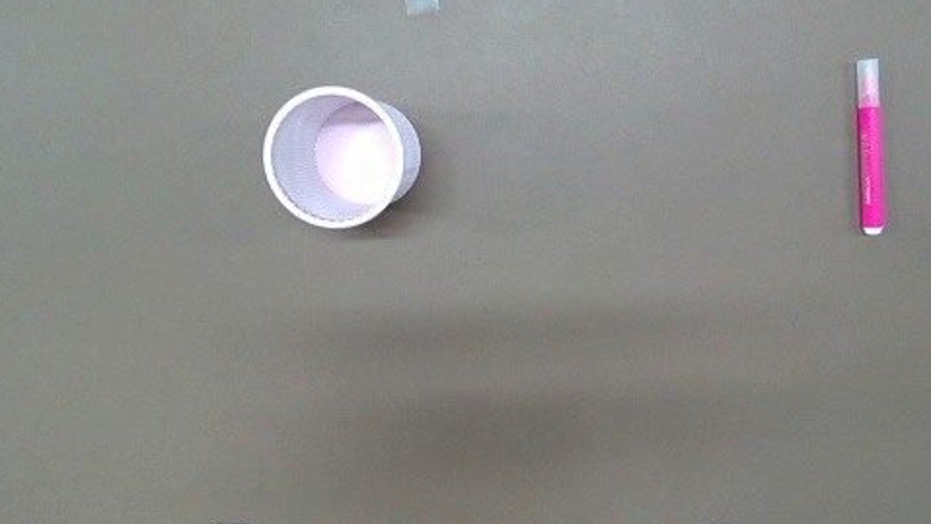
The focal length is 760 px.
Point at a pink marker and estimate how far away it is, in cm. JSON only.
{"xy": [873, 201], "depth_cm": 57.3}
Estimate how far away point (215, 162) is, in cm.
57.9
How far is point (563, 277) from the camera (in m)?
0.593
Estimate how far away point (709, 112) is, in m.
0.571
